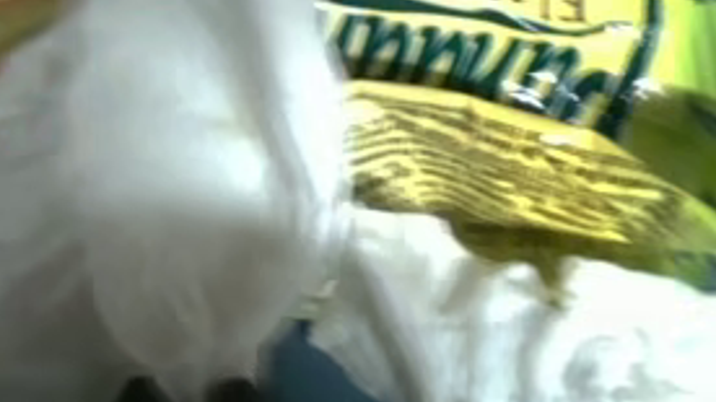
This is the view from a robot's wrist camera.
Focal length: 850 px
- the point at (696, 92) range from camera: 107 millimetres
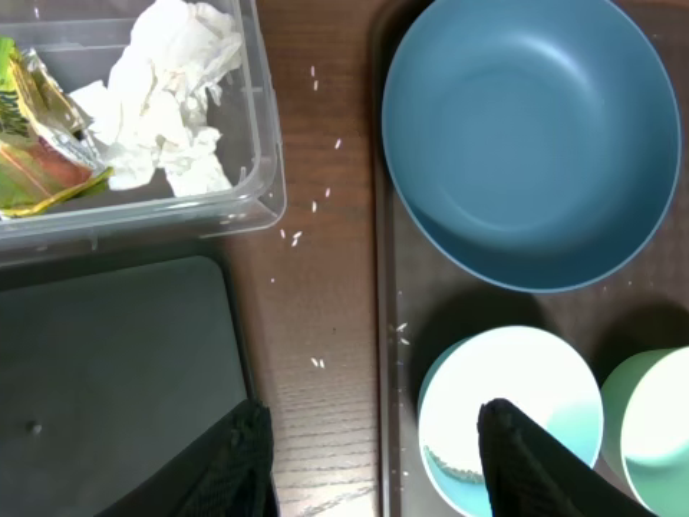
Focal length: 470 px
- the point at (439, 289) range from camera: 318 millimetres
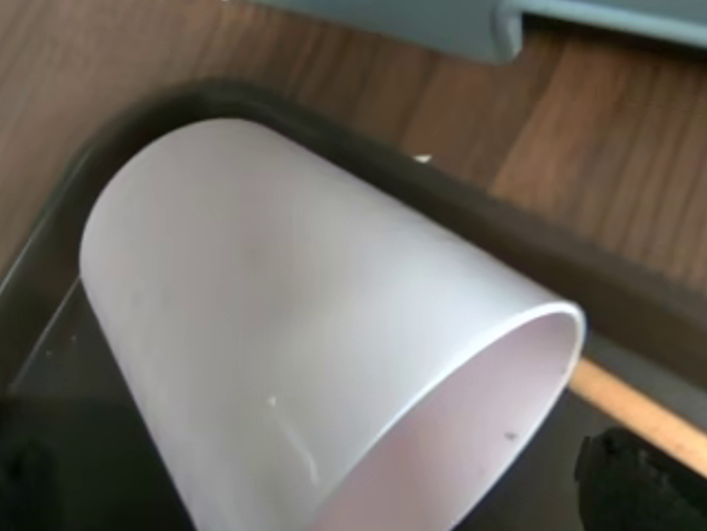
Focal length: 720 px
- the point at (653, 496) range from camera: 80 millimetres
